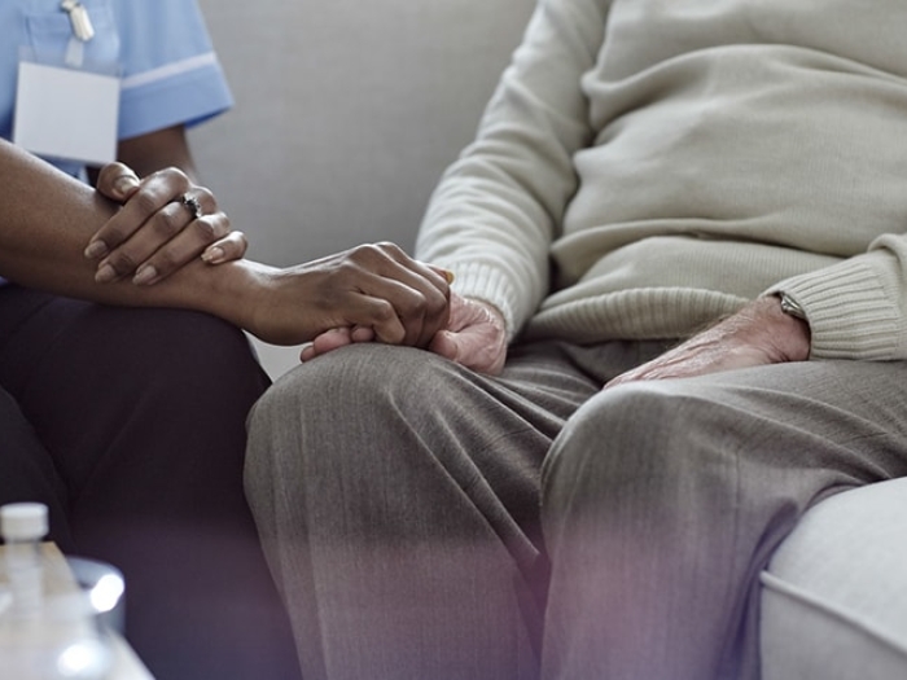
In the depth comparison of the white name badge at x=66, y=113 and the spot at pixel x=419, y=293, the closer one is the spot at pixel x=419, y=293.
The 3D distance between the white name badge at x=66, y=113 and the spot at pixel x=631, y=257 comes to 0.44 m.
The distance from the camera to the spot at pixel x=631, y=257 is 1.52 m.
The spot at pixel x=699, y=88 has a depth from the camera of 1.58 m.
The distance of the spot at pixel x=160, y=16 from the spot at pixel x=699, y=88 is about 0.43 m.
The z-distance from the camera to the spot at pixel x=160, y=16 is 1.66 m.
